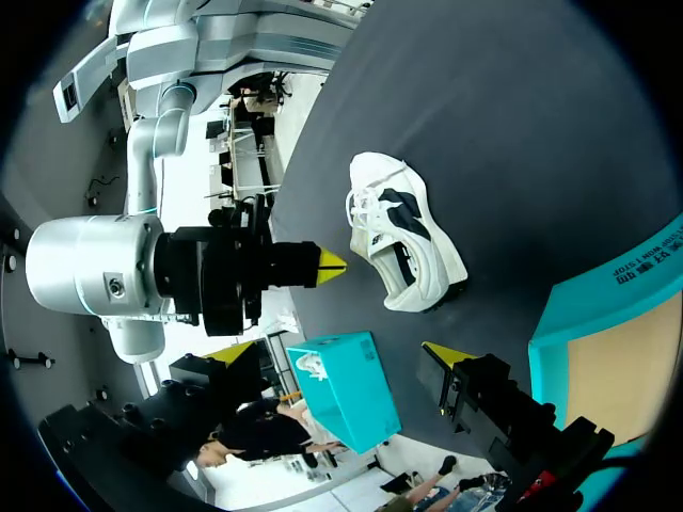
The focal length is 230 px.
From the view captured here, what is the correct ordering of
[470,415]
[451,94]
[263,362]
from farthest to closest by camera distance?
[263,362]
[451,94]
[470,415]

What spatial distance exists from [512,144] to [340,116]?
409 mm

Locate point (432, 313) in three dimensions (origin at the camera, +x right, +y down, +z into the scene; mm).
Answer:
(159, 88, 355)

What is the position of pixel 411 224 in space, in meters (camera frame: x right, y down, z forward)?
(0.096, -0.049, 0.288)

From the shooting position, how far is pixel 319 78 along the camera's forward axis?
1.84 meters

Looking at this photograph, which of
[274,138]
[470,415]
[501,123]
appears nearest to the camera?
[470,415]

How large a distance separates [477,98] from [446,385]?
0.33 meters

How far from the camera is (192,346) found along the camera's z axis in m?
2.54

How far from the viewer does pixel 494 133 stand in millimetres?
201

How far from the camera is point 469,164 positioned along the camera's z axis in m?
0.25

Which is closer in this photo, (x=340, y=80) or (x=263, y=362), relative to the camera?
(x=340, y=80)

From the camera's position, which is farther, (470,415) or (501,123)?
(501,123)

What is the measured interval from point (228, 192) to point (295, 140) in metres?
1.40

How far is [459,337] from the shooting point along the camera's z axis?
1.012 feet

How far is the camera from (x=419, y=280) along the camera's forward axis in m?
0.27

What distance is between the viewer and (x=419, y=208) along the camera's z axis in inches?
12.31

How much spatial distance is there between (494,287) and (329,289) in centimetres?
49.7

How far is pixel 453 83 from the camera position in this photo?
8.68 inches

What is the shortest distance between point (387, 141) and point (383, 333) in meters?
0.40

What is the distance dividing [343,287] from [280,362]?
2845mm

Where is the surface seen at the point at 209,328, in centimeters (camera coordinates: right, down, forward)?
(-9.0, 4.6, 13.2)

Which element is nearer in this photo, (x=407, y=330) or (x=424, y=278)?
(x=424, y=278)

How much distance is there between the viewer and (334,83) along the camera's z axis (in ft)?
1.49
